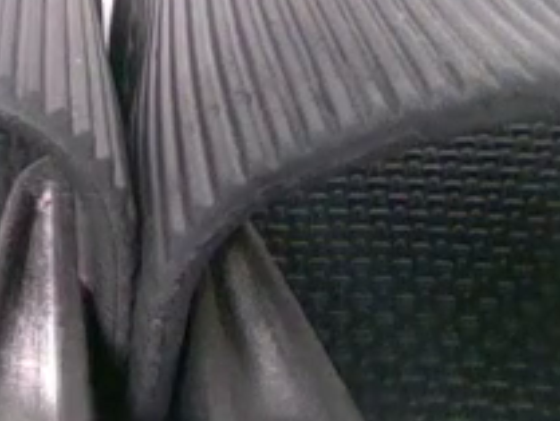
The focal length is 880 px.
[INFO] the surface at [413, 323] z-depth: 4.6 inches
[INFO] the surface at [505, 210] camera distance: 5.1 inches
[INFO] the surface at [411, 250] depth estimate: 4.8 inches
